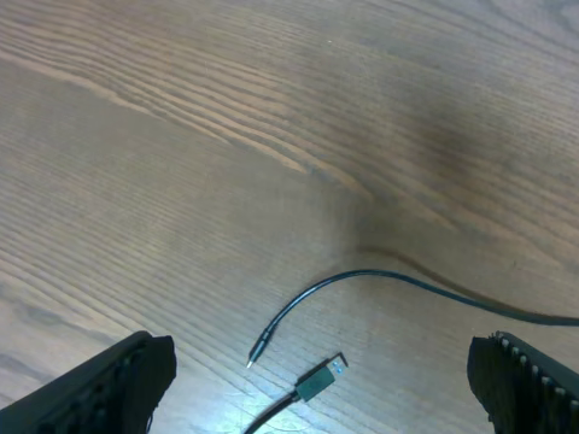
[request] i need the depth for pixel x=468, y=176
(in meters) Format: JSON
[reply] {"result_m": 0.323}
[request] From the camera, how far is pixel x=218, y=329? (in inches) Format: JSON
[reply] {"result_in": 12.4}
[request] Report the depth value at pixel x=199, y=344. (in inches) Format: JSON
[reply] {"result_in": 12.4}
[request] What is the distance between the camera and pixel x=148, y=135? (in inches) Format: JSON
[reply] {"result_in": 14.7}
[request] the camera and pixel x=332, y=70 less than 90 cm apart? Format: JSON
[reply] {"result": true}
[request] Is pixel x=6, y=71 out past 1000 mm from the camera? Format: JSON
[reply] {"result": false}
